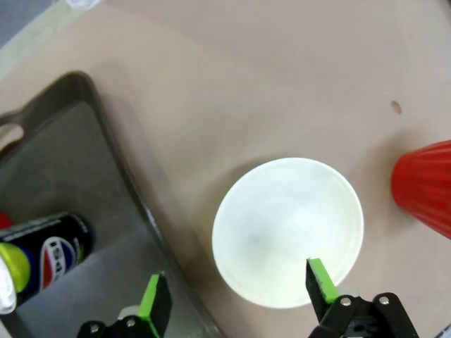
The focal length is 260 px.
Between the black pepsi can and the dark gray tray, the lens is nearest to the black pepsi can.
